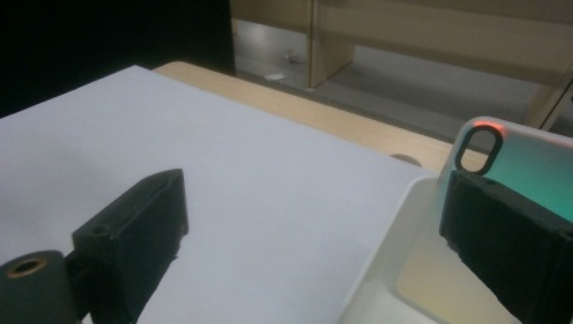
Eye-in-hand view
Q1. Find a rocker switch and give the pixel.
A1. not found

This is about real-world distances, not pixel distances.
Q2. Please give distance of pixel <331, 308> from pixel <558, 193>. Roughly is fine. Write numbers in words.
A2. sixteen centimetres

Q3. Estimate the camera's range to the bin at <395, 228>. Roughly is fine. Write numbers in words.
A3. nineteen centimetres

